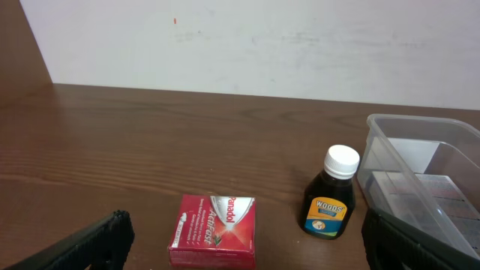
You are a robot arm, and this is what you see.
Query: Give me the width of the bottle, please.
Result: Close to 1.9 inches.
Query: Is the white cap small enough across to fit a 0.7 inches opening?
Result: No
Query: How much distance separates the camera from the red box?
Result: 9.4 inches.
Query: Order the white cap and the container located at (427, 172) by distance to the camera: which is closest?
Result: Closer: the white cap
